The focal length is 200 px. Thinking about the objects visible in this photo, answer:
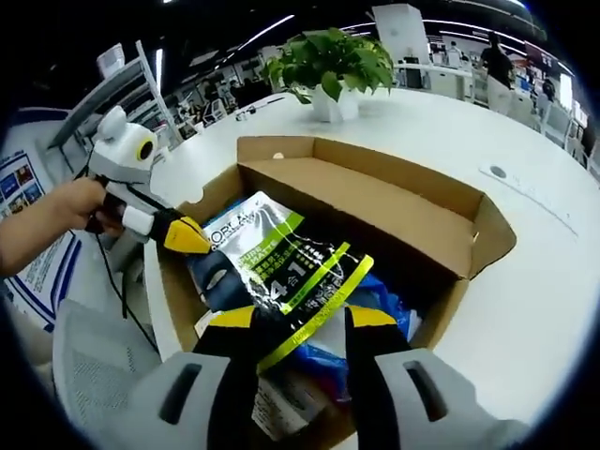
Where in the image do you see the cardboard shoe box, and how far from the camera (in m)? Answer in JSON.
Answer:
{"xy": [375, 202], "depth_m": 0.173}

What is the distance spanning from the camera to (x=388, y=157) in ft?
0.799

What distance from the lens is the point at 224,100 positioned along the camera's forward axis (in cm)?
445.8

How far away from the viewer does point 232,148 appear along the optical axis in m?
0.621

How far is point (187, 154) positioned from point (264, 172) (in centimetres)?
89.0

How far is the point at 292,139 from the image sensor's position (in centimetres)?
31.5

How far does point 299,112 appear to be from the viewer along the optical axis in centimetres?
70.6

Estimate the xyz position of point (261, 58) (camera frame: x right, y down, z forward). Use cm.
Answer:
(-125.7, -514.6, 456.6)

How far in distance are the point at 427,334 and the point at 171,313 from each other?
0.175 metres

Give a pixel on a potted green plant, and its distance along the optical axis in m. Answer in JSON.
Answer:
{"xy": [328, 61], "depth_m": 0.360}

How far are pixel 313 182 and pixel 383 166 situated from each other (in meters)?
0.119

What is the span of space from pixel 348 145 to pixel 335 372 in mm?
292

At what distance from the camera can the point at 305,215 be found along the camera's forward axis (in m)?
0.189

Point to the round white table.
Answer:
(545, 281)

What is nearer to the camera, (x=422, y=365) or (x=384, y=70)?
(x=422, y=365)

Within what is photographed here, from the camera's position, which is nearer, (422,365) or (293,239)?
(422,365)

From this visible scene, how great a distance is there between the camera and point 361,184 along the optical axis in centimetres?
22.8

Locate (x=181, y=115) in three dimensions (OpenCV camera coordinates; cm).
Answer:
(-344.2, -305.2, 433.0)

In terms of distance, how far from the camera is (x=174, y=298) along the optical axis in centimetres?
14.3

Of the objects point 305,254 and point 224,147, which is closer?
point 305,254
